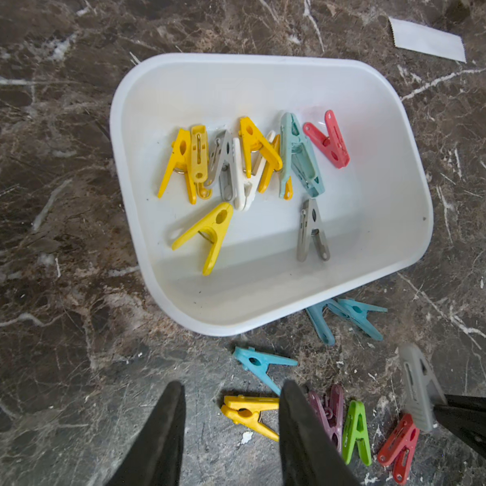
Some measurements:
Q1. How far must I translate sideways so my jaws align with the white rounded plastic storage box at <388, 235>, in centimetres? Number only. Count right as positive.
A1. 15.0

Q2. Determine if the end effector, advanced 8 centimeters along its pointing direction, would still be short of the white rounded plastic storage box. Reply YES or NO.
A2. YES

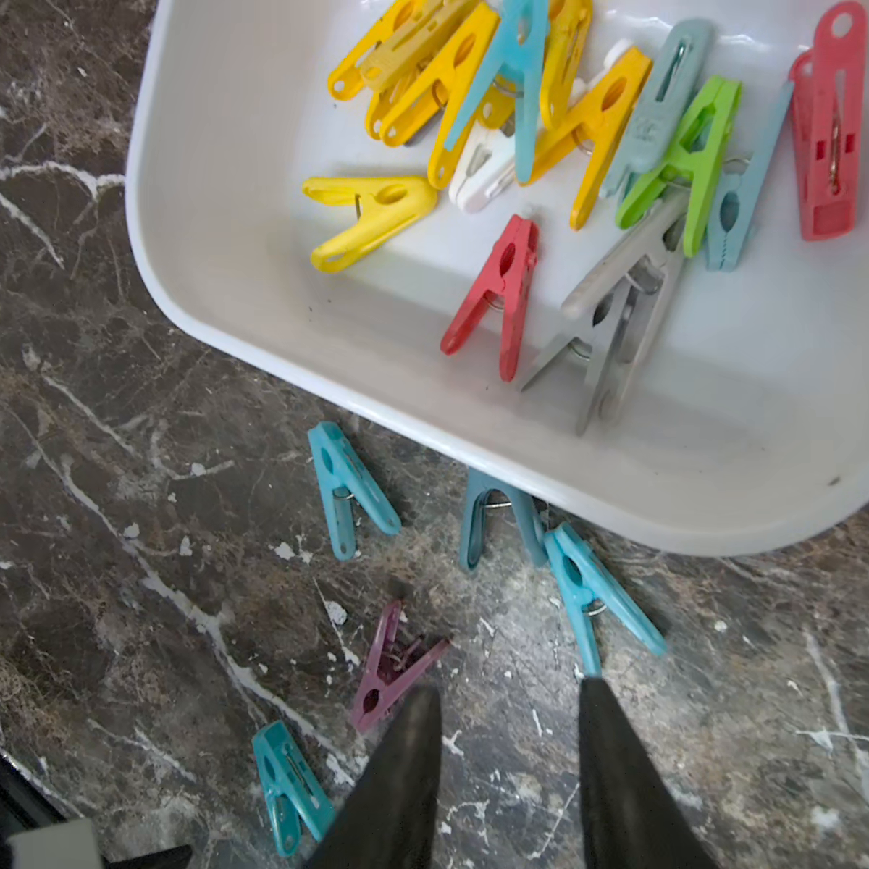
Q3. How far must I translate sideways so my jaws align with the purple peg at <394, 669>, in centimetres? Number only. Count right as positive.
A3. -5.0

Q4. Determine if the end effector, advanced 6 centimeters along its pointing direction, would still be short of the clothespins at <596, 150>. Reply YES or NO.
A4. YES

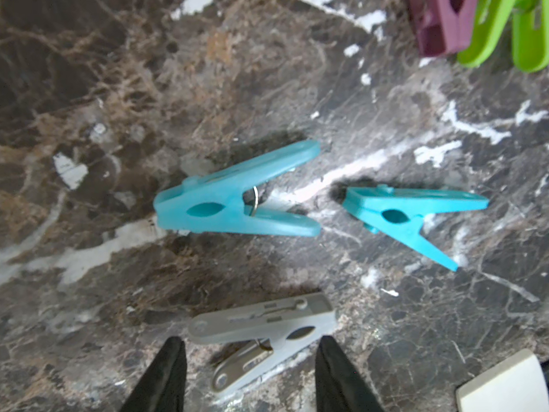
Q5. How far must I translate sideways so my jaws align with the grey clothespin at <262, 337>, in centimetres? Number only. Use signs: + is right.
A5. 0.5

